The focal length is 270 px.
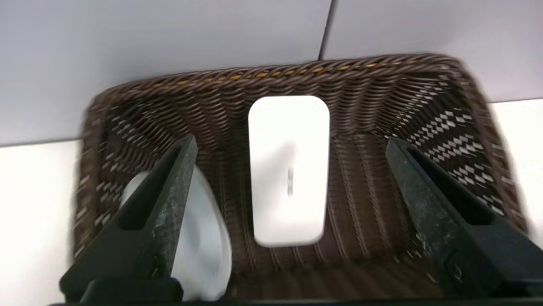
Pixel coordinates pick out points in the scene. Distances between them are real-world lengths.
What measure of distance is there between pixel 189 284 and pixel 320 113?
0.16 m

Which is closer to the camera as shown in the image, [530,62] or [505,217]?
[505,217]

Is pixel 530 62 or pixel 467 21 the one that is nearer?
pixel 467 21

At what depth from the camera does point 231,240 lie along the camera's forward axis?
0.27 m

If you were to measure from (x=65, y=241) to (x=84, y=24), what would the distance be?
0.780 feet

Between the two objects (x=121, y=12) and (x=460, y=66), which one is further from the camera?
(x=460, y=66)

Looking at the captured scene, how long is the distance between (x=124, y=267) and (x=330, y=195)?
244 mm

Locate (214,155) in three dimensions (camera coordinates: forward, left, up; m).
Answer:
(0.301, 0.063, -0.001)

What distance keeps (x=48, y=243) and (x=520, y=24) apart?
18.30 inches

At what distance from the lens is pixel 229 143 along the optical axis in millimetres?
297

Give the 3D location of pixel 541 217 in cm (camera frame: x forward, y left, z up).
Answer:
(28.3, -28.2, -6.5)

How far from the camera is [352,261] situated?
0.874 feet

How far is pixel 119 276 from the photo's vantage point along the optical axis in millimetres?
60

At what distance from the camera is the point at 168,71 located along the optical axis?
0.704 ft

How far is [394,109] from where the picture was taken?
26.7cm

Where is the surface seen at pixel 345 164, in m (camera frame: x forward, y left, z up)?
(0.295, -0.080, -0.010)

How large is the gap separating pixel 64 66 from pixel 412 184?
234mm

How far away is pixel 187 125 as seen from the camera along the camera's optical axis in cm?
25.9

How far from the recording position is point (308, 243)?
0.822ft

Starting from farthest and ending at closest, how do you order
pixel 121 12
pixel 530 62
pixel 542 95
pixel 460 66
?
pixel 542 95
pixel 530 62
pixel 460 66
pixel 121 12

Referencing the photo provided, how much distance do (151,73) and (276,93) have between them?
0.10 metres

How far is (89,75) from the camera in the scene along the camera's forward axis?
0.21 m

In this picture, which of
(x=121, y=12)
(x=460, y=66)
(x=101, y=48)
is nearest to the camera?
(x=121, y=12)
